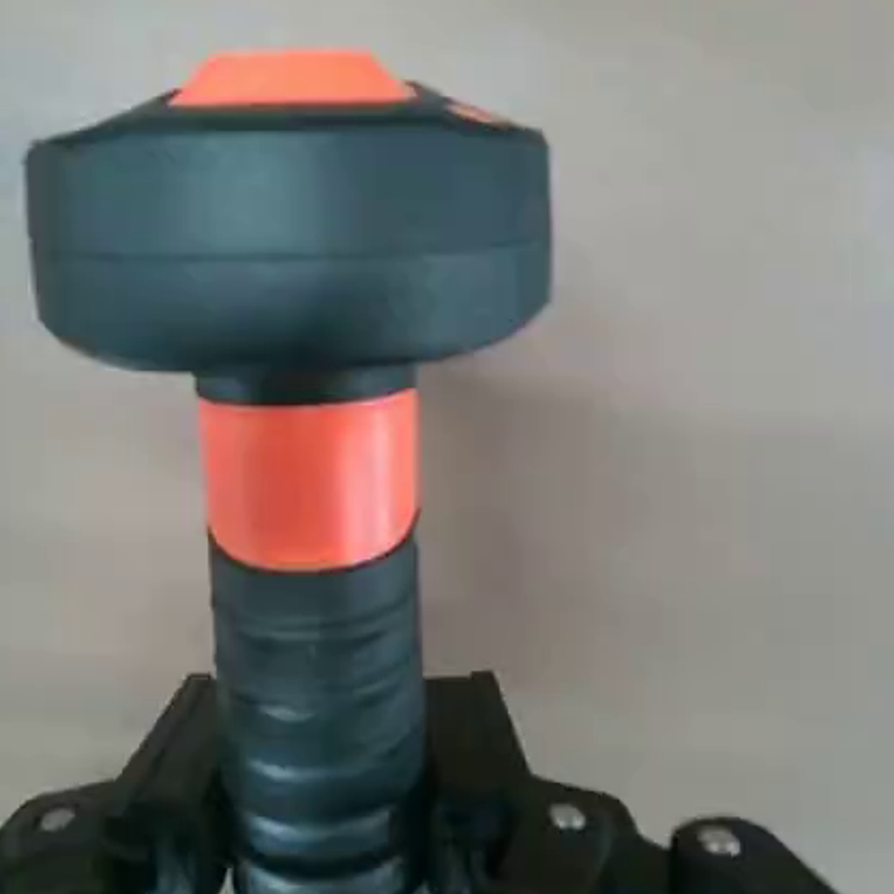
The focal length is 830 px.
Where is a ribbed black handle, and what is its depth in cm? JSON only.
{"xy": [318, 648], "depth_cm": 9.8}
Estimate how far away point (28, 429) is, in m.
0.266
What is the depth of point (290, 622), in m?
0.097
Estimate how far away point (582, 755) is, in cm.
28.9
